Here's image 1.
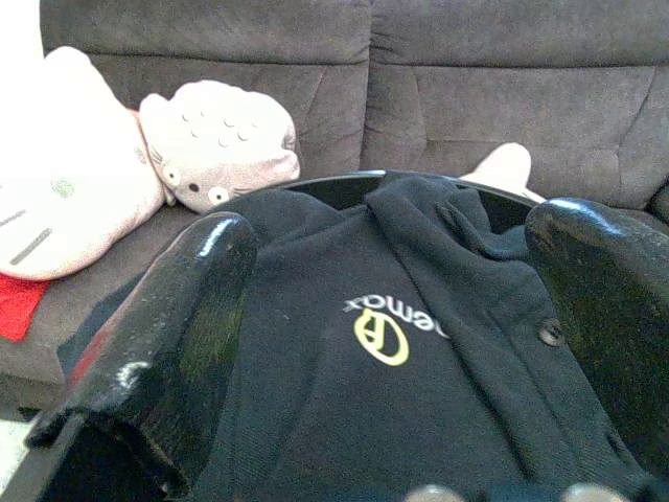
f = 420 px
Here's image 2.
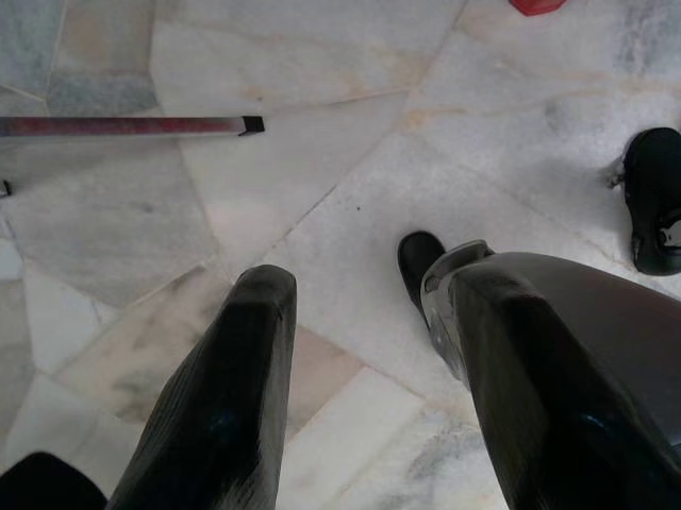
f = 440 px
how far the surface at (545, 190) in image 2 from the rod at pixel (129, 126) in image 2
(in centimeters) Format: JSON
{"estimate_cm": 53.0}
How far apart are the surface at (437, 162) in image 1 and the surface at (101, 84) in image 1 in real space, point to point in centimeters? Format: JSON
{"estimate_cm": 73.3}
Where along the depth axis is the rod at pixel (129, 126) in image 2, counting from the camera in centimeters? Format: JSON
{"estimate_cm": 45.7}
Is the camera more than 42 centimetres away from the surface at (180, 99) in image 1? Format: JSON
{"estimate": true}
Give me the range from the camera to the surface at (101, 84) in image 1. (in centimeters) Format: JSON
{"estimate_cm": 84.9}
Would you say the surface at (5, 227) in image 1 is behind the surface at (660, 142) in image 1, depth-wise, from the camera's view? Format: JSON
{"estimate": false}
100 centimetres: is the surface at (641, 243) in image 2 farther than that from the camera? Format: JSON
{"estimate": false}
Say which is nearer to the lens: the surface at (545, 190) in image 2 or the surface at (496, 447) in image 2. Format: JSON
{"estimate": "surface at (496, 447) in image 2"}
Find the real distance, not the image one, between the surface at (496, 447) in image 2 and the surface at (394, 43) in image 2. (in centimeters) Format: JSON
{"estimate_cm": 59.8}
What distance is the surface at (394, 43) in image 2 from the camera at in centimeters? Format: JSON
{"estimate_cm": 58.0}
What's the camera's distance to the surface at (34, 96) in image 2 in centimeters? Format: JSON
{"estimate_cm": 63.4}
